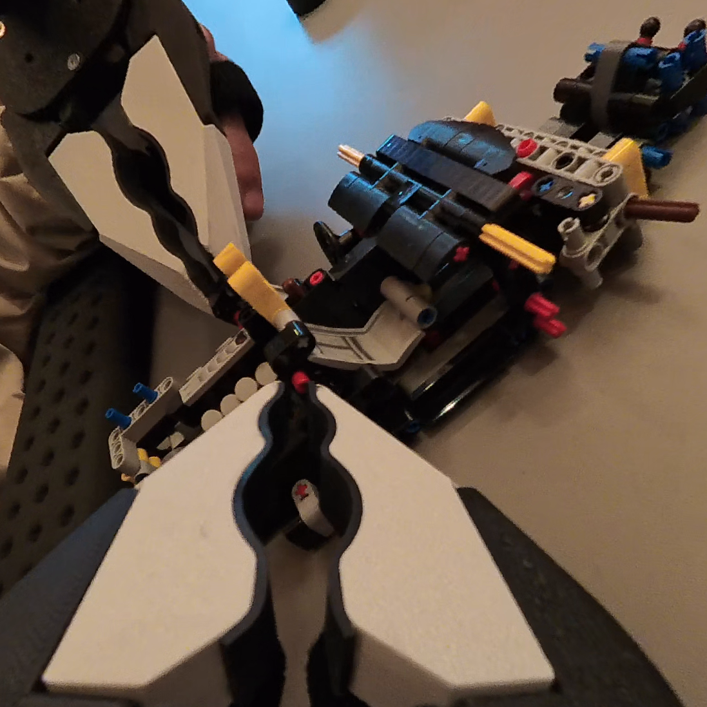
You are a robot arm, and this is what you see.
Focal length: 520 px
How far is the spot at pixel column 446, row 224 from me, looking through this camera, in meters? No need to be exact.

Approximately 0.16 m

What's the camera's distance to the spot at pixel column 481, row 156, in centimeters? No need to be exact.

Approximately 17 cm

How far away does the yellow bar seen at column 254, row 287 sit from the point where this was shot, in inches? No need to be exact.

Approximately 6 in

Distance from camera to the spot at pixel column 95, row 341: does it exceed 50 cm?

No

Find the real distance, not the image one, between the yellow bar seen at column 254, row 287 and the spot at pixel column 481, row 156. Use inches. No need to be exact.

Approximately 3 in

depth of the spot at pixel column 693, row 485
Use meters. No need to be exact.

Approximately 0.13 m

